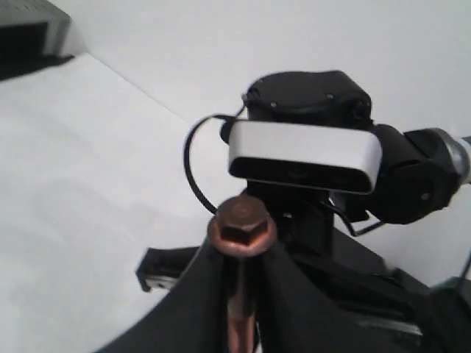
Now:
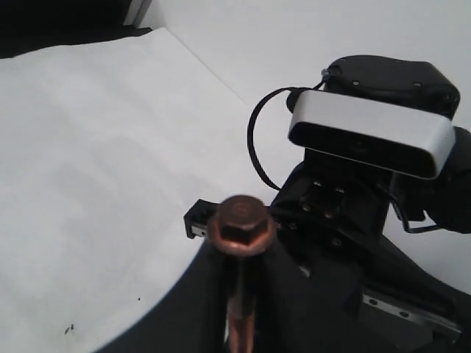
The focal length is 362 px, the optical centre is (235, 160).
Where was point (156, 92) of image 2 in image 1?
[87, 121]
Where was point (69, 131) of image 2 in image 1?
out of view
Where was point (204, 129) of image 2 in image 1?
[145, 152]
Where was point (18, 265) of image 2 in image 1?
out of view
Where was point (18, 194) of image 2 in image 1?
out of view
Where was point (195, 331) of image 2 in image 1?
on the gripper
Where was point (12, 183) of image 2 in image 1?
out of view
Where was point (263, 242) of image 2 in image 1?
on the gripper
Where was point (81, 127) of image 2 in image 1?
[8, 171]
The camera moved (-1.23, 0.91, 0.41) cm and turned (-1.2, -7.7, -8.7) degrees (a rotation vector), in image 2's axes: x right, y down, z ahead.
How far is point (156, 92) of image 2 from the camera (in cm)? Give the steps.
In image 1: (87, 121)
Lens distortion: small
Corrected for the turn = (87, 121) rotated by (1.2, 7.7, 8.7) degrees = (148, 98)
Disparity in x = 148 - 156 = -8 px, too small to triangulate
Depth by eye ≈ 62.2 cm
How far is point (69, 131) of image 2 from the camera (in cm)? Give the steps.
In image 1: out of view, so can't triangulate
Depth by eye ≈ 45.1 cm
